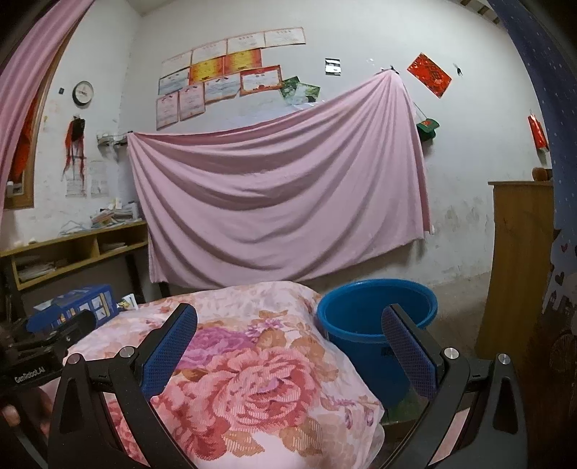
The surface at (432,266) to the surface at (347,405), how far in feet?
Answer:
4.7
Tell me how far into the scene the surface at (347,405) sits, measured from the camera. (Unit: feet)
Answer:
0.6
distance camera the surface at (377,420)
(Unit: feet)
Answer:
0.6
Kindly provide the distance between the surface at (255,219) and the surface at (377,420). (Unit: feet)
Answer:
3.8
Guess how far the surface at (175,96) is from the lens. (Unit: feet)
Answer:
3.9
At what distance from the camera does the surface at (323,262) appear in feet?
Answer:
4.0
